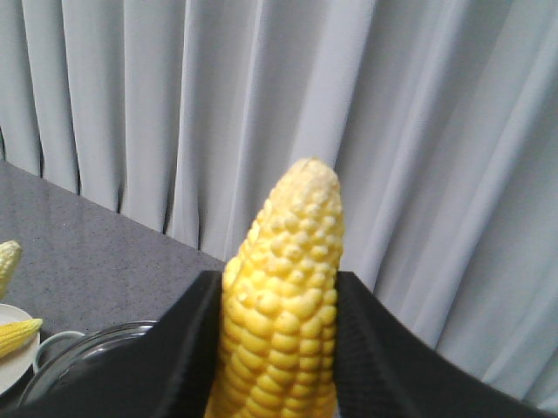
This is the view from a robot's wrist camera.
Question: Depth of the point at 419,20 from the viewer? I need it in centimetres.
Answer: 58.1

Question: Find the depth of the point at 52,156. I need it in centimetres.
Answer: 99.1

Question: Is the point at 121,107 less than 50 centimetres out from the lens?
Answer: No.

Question: From this vantage point, how far off is the point at 159,176? I need it in centimetres.
Answer: 89.5

Question: Range to the point at 543,190? I need it in centimetres.
Answer: 58.7

Question: What's the z-distance of the point at 456,392 from the camera? I need it in centimetres.
Answer: 6.5

Question: Give the 3D distance separating the point at 419,20 and the point at 456,392. I need it in centimetres.
Answer: 60.3

Question: what is distance of the point at 552,134 to the camera
I need it in centimetres.
Answer: 55.3

